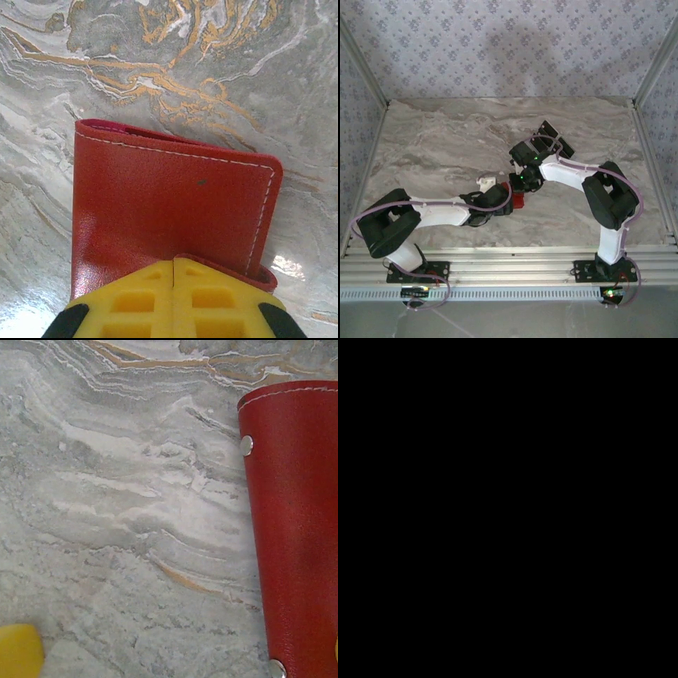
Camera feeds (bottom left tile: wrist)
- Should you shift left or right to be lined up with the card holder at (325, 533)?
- right
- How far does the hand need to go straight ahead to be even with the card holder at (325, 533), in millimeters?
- 15 millimeters
